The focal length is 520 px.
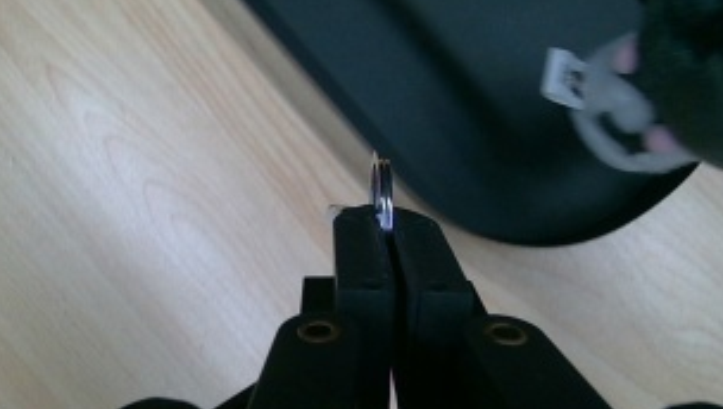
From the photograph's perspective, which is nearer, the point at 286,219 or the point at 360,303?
the point at 360,303

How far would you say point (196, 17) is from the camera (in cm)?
25.1

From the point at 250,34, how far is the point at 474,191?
0.131 m

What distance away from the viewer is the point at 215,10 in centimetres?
25.1

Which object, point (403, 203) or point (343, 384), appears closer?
point (343, 384)

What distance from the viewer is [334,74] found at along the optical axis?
0.250m

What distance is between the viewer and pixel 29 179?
24.9cm

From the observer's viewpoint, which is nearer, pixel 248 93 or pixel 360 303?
pixel 360 303

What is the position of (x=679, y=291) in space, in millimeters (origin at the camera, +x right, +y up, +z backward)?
(150, -41, -249)

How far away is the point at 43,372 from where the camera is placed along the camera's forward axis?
247mm

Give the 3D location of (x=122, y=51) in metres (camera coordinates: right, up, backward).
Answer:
(-0.117, 0.075, -0.251)

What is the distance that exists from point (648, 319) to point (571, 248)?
5.0cm

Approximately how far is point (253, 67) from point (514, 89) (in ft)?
0.408

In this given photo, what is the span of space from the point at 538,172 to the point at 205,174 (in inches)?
6.25

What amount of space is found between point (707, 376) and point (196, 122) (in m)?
0.274

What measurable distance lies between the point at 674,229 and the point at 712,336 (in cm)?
5.4

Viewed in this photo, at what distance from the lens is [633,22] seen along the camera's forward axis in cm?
24.8

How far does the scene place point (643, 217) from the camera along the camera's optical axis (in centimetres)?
24.9

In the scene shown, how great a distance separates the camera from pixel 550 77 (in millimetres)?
248

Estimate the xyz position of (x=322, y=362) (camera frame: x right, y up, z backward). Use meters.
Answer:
(-0.005, -0.021, -0.066)

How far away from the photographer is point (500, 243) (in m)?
0.249
